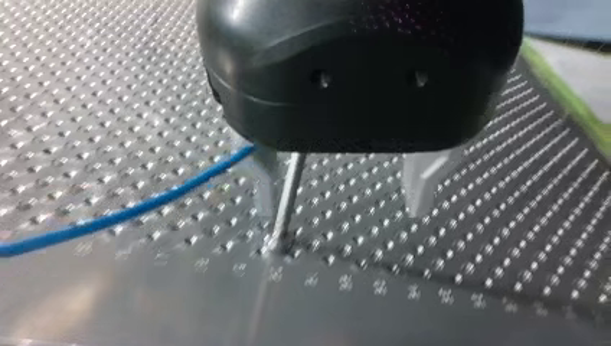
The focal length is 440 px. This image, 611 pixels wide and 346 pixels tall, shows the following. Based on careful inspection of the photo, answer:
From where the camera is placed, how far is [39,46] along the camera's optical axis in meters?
0.381

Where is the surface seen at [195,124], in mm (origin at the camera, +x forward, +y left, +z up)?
(339, 89, 48)

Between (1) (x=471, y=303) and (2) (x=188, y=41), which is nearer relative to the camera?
(1) (x=471, y=303)

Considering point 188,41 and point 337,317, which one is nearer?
point 337,317

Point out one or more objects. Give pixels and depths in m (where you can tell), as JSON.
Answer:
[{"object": "blue cable", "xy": [130, 212]}, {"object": "table", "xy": [497, 238], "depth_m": 0.306}, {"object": "thin post", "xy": [287, 198], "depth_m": 0.236}]

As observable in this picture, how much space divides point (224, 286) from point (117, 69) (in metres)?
0.247

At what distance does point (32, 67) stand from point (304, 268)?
0.284 meters

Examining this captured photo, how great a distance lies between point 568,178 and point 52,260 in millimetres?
405

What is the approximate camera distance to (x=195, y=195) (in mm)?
275

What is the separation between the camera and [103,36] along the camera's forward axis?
0.425 m

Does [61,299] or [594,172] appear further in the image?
[594,172]

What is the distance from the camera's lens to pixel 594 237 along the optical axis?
0.333 meters

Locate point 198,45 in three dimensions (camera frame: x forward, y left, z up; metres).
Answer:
(0.453, 0.116, 0.146)

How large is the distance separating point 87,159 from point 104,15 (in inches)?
10.12

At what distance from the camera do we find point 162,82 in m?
0.381

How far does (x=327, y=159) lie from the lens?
1.107ft

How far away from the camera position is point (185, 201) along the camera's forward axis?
10.48 inches

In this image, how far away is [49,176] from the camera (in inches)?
10.28
